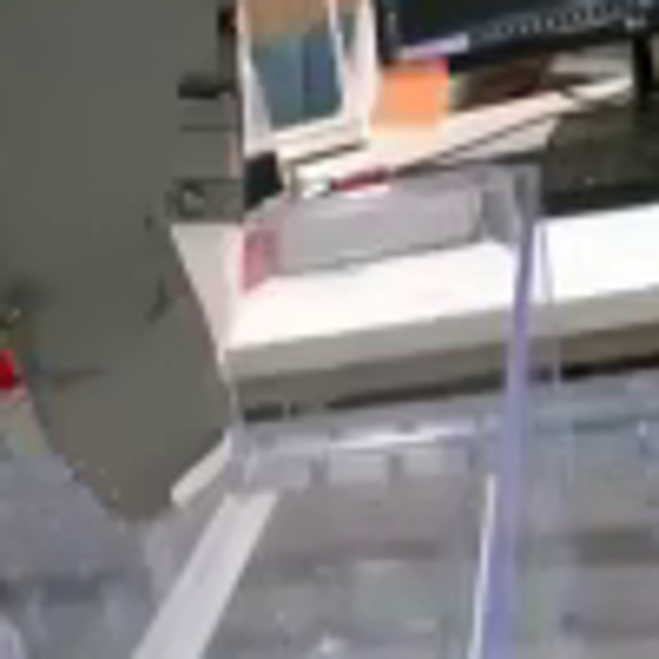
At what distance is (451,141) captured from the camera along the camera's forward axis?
107.3 cm

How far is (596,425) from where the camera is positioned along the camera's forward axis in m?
0.271

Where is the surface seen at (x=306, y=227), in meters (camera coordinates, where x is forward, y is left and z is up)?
(0.278, 0.007, 0.024)

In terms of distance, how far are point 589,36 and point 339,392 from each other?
0.701 m

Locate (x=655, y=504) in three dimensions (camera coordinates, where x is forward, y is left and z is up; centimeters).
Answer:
(23.1, -8.2, -3.3)

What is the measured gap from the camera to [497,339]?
25.7cm

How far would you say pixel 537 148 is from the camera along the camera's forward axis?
0.876 metres

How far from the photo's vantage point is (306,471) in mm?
274

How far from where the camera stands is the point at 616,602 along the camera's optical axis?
20.2 cm

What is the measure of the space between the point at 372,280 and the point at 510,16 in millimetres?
701

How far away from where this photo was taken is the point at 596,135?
2.820 ft

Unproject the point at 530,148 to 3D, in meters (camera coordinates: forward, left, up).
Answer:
(0.947, -0.213, 0.146)

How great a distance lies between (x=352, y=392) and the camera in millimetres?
278

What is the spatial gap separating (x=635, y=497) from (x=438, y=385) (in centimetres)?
6.0

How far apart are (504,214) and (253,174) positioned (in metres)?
0.737

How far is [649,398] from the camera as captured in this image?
27.7cm
